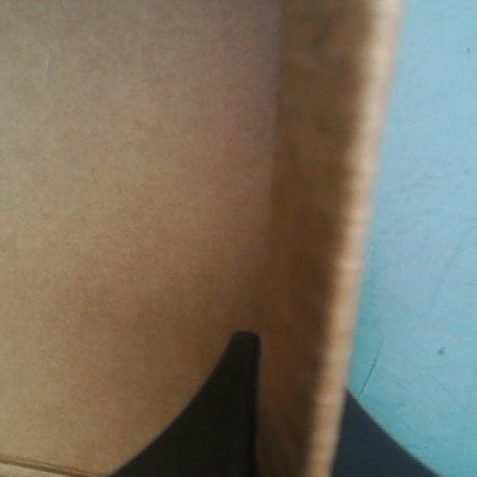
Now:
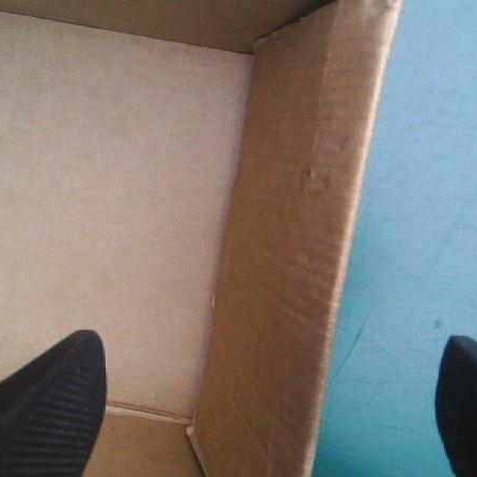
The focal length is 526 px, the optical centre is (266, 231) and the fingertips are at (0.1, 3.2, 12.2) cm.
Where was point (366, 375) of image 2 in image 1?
[383, 400]
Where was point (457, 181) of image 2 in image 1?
[445, 231]
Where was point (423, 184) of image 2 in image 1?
[417, 234]
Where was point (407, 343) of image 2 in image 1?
[416, 370]
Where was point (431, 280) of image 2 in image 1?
[432, 314]
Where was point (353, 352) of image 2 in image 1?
[370, 380]
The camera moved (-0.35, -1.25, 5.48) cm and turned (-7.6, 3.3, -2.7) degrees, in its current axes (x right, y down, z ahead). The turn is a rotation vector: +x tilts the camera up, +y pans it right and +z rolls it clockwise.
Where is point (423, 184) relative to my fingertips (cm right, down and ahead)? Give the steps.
In image 1: (417, 234)
Lens distortion: small
Corrected for the turn = (417, 234) rotated by (7.6, -3.3, 2.7) degrees = (387, 171)
Shift in x = 387 - 423 = -36 px
Pixels from centre = 387 - 266 = 121 px
Depth = (focal length · move right - pixels from centre · move ahead) / shift = (526 · (-0.35) - 121 · 5.48) / (-36) = (-184.1 - 663.08) / (-36) = -847.18 / (-36) = 23.5 cm
Right of the camera = (x - centre x) · depth / focal length = (423 - 266) · 23.5 / 526 = 7.0 cm
Down from the camera = (y - centre y) · depth / focal length = (184 - 231) · 23.5 / 526 = -2.1 cm
Offset = (right, down, depth) - fingertips = (7.0, -2.1, 23.5) - (0.1, 3.2, 12.2) = (6.9, -5.3, 11.3) cm
Would closing now pinch that exact spot? no
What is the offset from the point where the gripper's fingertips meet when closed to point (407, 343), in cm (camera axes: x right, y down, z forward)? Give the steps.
In image 1: (416, 370)
Lens distortion: small
Corrected for the turn = (416, 370) rotated by (7.6, -3.3, 2.7) degrees = (375, 302)
Shift in y = 302 - 343 = -41 px
Pixels from centre = 302 - 231 = 71 px
Depth = (focal length · move down - pixels from centre · move ahead) / shift = (526 · (-1.25) - 71 · 5.48) / (-41) = (-657.5 - 389.08) / (-41) = -1046.58 / (-41) = 25.5 cm
Right of the camera = (x - centre x) · depth / focal length = (407 - 266) · 25.5 / 526 = 6.8 cm
Down from the camera = (y - centre y) · depth / focal length = (343 - 231) · 25.5 / 526 = 5.4 cm
Offset = (right, down, depth) - fingertips = (6.8, 5.4, 25.5) - (0.1, 3.2, 12.2) = (6.7, 2.2, 13.3) cm
Would closing now pinch that exact spot? no
